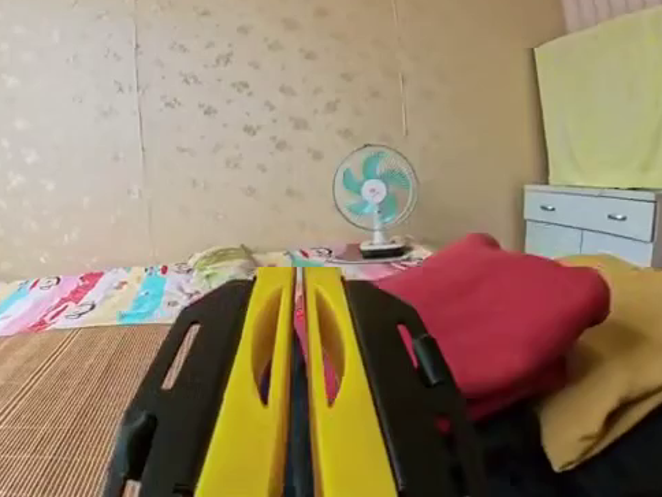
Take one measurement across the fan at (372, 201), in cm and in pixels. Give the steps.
Actual size ≈ 38.4 cm
Opposite edges: (335, 201), (415, 201)
Size in the image = 415 - 335 = 80 px
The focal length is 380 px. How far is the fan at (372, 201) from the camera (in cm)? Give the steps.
Distance = focal length * actual size / size in the image = 380 * 38.4 / 80 = 182.4 cm
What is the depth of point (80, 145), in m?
1.842
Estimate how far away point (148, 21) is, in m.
1.719
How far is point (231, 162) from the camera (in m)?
1.988
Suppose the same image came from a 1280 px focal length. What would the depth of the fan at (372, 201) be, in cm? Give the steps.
Distance = focal length * actual size / size in the image = 1280 * 38.4 / 80 = 614.4 cm
